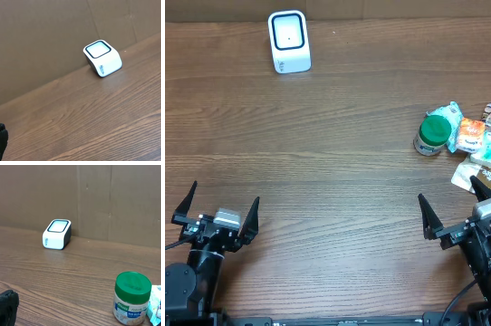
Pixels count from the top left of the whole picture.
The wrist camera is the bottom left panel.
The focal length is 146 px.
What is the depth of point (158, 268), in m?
0.454
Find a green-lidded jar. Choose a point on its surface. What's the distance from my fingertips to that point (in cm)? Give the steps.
Where the fingertips would meet: pixel (92, 298), depth ≈ 9.5 cm
Green-lidded jar: pixel (132, 298), depth ≈ 24.6 cm
Forward = object depth − fingertip depth = 24.6 − 9.5 = 15.1 cm
Right of the fingertips ≈ 6.8 cm
Down from the fingertips ≈ 5.6 cm
Distance = √(forward² + right² + down²) = √(15.1² + 6.8² + 5.6²) = 17.5 cm
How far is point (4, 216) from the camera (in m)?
0.853
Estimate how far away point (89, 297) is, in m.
0.343
